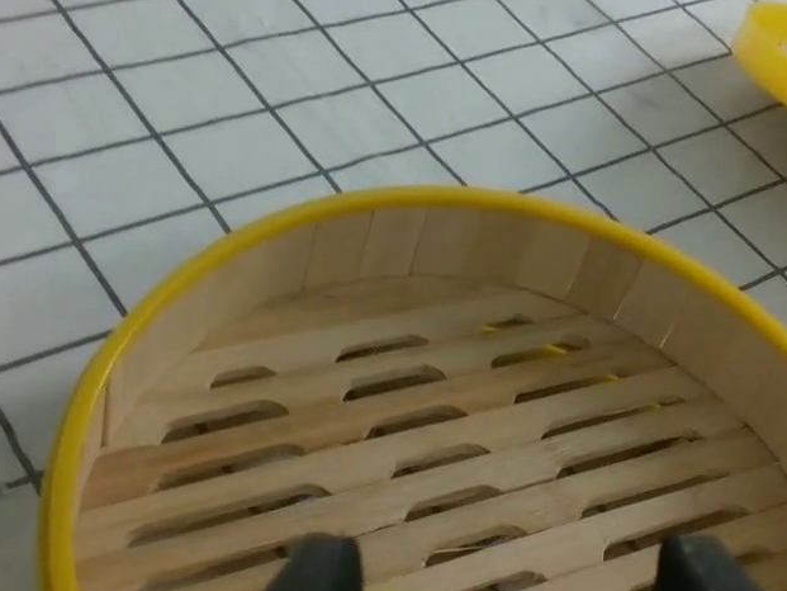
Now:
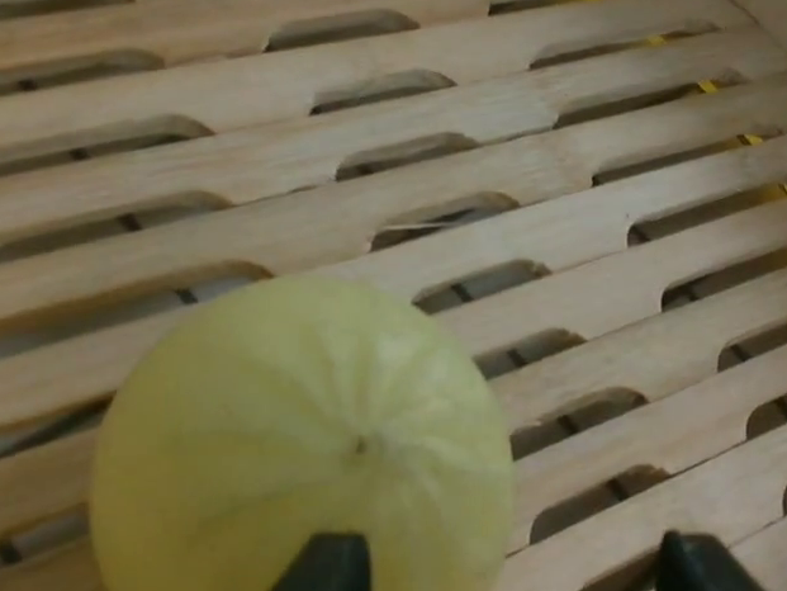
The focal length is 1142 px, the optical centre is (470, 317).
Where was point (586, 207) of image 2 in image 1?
[574, 533]
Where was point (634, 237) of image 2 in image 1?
[609, 554]
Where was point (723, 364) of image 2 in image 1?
out of view
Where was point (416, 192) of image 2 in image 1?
[457, 527]
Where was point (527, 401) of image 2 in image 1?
out of view
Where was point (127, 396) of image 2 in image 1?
out of view
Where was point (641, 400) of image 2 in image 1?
out of view
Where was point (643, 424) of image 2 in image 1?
out of view
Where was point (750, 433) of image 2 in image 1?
out of view
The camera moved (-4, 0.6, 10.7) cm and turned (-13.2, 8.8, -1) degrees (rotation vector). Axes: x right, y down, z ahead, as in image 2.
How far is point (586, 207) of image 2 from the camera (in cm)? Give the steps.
In image 1: (574, 533)
Lens distortion: small
Without the rotation = (574, 533) rotated by (13.2, -8.8, 1) degrees = (396, 267)
Parallax in x = 396 - 586 = -190 px
Pixels from centre = 396 - 470 = -74 px
Depth = (focal length * move right - pixels from centre * move ahead) / parallax = (1142 * (-4) - (-74) * 10.7) / (-190) = (-4568 - (-791.8)) / (-190) = -3776.2 / (-190) = 19.9 cm
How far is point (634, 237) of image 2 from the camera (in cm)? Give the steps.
In image 1: (609, 554)
Lens distortion: small
Without the rotation = (609, 554) rotated by (13.2, -8.8, 1) degrees = (429, 287)
Parallax in x = 429 - 634 = -205 px
Pixels from centre = 429 - 470 = -41 px
Depth = (focal length * move right - pixels from centre * move ahead) / parallax = (1142 * (-4) - (-41) * 10.7) / (-205) = (-4568 - (-438.7)) / (-205) = -4129.3 / (-205) = 20.1 cm
